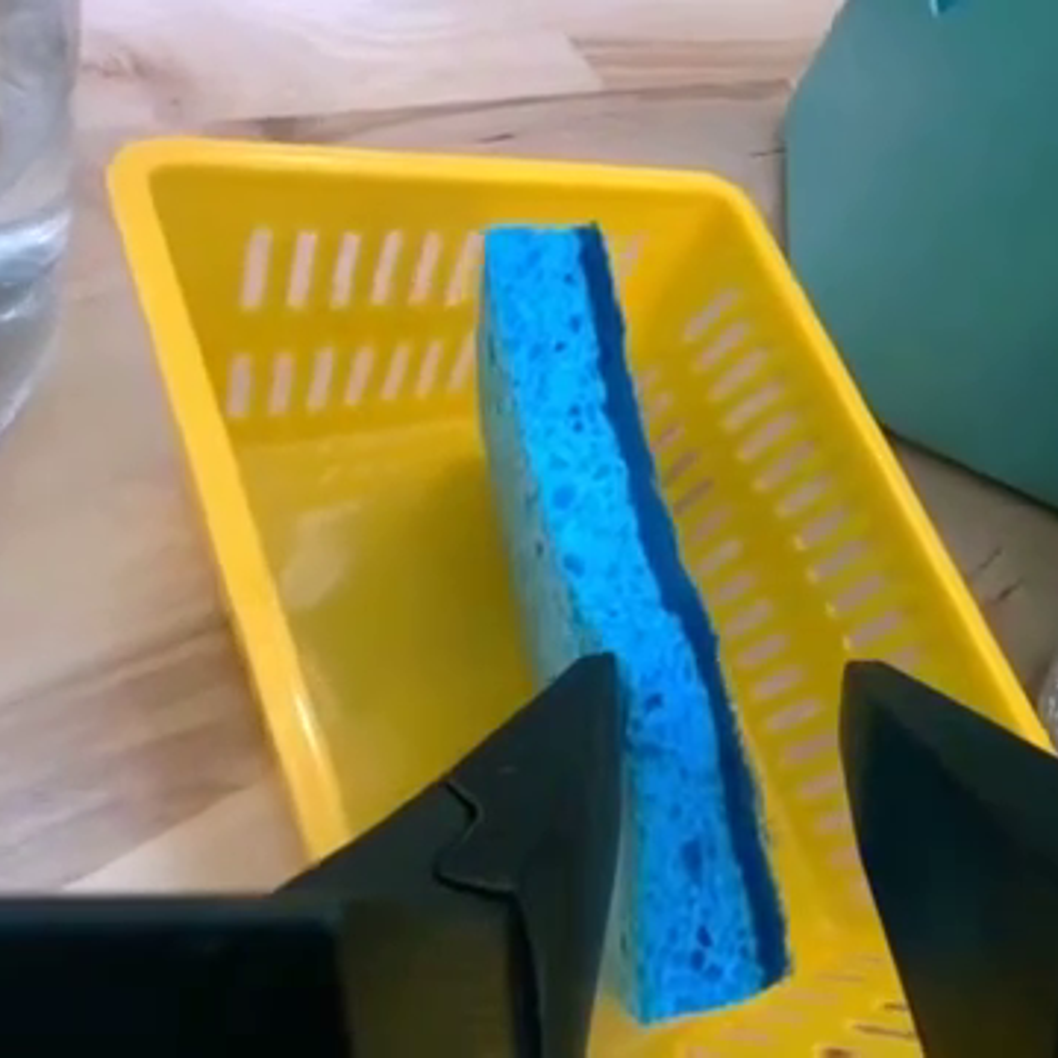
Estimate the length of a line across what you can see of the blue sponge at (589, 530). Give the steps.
Actual size: about 10.4 cm
Edge pixels: (506, 230), (721, 1003)
Size in the image = sqrt((721 - 506)^2 + (1003 - 230)^2) = 802 px
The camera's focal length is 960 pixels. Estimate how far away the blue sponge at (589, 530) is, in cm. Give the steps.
Distance from the camera = focal length * actual size / size in the image = 960 * 10.4 / 802 = 12.4 cm
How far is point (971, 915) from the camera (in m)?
0.073
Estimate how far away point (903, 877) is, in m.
0.087
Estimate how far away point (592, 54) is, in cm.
28.4
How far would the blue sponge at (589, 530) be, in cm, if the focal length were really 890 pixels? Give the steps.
Distance from the camera = focal length * actual size / size in the image = 890 * 10.4 / 802 = 11.5 cm
